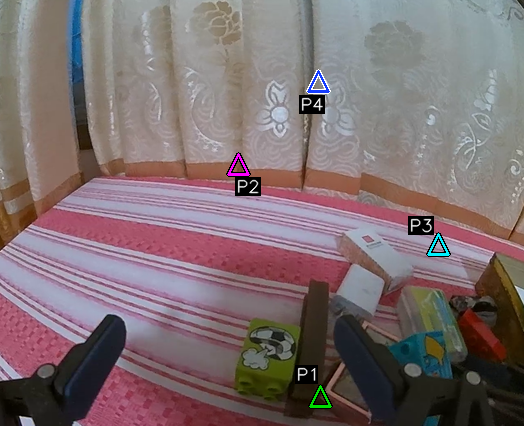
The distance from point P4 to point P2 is eighteen centimetres.
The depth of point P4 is thirty centimetres.
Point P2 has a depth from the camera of forty centimetres.
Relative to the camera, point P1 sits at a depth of eleven centimetres.
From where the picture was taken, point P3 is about thirty-one centimetres away.
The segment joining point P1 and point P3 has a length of thirty-one centimetres.
